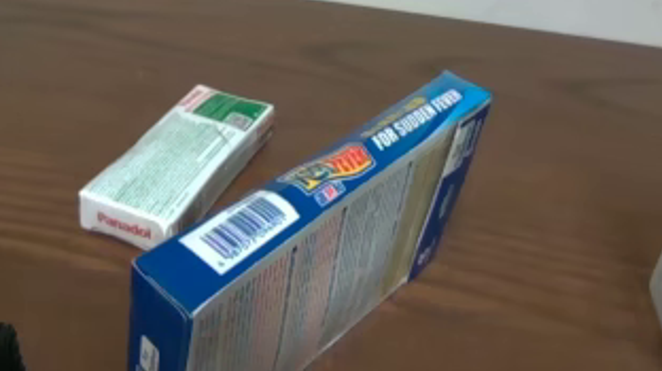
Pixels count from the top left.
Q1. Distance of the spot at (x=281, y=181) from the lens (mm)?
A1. The spot at (x=281, y=181) sits about 229 millimetres away.

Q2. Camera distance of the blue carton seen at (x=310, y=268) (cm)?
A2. Close to 24.1 centimetres.

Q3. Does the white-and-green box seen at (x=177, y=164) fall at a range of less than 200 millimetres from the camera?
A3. No.

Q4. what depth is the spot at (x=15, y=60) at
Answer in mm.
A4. Depth: 472 millimetres.

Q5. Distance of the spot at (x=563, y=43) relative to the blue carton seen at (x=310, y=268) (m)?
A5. Roughly 0.434 metres.

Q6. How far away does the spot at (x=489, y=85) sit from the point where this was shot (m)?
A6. About 0.514 metres from the camera.

